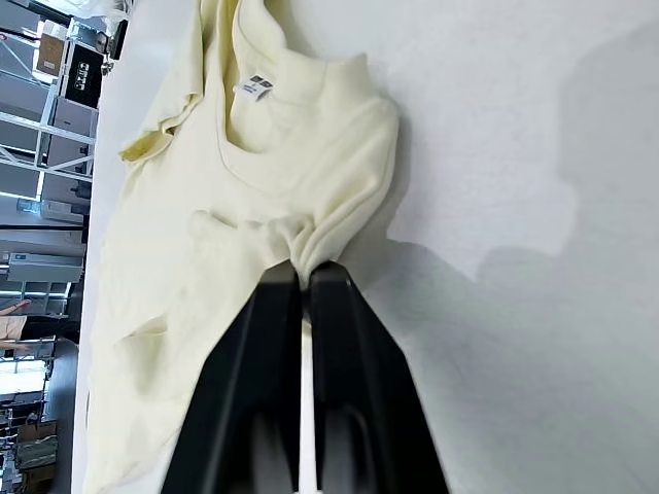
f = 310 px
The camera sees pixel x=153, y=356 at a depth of 22.1 cm.
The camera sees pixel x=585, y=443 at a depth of 6.6 cm.
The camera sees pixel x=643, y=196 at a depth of 6.3 cm.
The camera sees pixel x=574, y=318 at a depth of 6.8 cm.
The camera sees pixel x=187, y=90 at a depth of 24.1 cm.
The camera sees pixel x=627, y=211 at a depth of 6.4 cm.
